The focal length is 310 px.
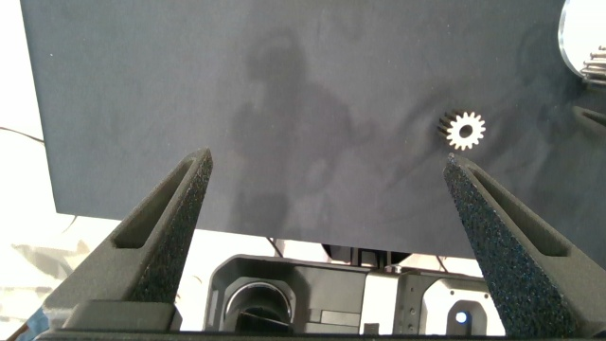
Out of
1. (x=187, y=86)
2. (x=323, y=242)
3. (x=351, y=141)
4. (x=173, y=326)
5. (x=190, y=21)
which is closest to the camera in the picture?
(x=173, y=326)

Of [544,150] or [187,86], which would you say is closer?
[187,86]

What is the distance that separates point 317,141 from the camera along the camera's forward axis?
0.353m

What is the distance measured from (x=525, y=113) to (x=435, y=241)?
0.189 meters

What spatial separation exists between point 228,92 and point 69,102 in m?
0.169

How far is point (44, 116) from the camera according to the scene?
0.327 meters

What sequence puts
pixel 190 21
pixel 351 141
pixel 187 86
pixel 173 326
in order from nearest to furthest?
pixel 173 326 → pixel 190 21 → pixel 187 86 → pixel 351 141

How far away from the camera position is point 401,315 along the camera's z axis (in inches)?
19.79

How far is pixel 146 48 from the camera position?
30.8cm

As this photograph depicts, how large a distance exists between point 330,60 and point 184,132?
0.178 metres

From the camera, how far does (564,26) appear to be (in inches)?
12.32

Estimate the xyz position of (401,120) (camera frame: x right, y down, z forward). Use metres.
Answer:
(0.112, -0.056, 0.348)

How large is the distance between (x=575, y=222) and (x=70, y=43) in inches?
25.02

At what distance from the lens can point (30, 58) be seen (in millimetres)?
306

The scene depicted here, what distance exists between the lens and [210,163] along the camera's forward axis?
129 millimetres

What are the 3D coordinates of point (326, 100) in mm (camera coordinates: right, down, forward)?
(25, -76, 337)

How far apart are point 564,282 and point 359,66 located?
0.947 feet

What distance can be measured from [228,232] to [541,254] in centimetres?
35.7

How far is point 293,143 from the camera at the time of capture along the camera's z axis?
0.353 meters

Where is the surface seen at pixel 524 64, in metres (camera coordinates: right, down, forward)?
(0.241, -0.115, 0.331)

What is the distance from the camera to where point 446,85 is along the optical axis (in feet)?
1.102

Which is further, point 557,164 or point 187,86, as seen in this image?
point 557,164

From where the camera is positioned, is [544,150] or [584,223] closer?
[544,150]
